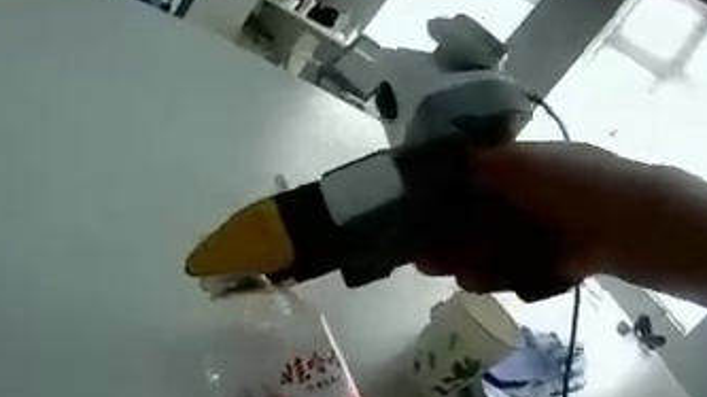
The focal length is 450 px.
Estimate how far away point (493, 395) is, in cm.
37.4
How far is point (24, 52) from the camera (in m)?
0.317
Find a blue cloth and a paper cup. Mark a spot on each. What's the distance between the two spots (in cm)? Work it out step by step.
Blue cloth: pixel (527, 374), depth: about 46.4 cm
Paper cup: pixel (470, 332), depth: about 29.5 cm
Difference in the image plane: about 14.0 cm
Depth difference = 46.4 - 29.5 = 16.9 cm
Distance = sqrt(difference in the image plane^2 + depth difference^2) = sqrt(14.0^2 + 16.9^2) = 21.9 cm
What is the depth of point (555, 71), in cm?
274.8
